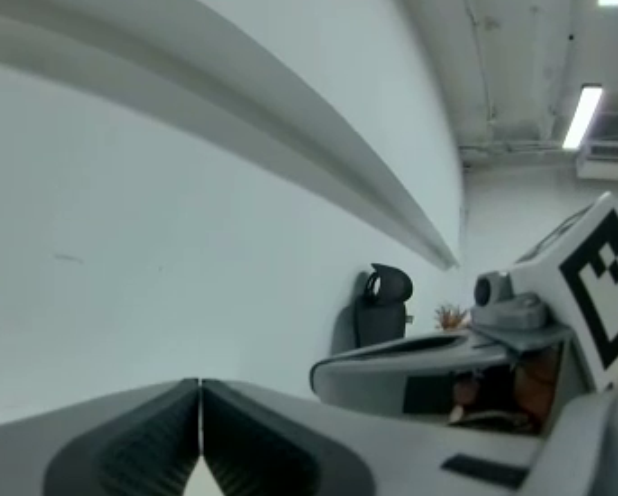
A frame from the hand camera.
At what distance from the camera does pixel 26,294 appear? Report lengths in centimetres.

25.0

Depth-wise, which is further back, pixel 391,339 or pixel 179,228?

pixel 391,339

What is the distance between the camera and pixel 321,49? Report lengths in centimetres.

62.1

